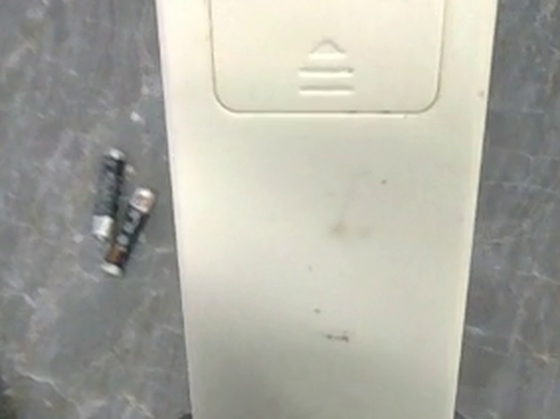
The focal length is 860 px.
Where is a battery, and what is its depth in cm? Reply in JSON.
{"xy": [141, 202], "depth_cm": 39.3}
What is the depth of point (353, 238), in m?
0.103
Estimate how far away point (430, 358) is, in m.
0.112
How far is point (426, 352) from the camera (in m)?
0.111
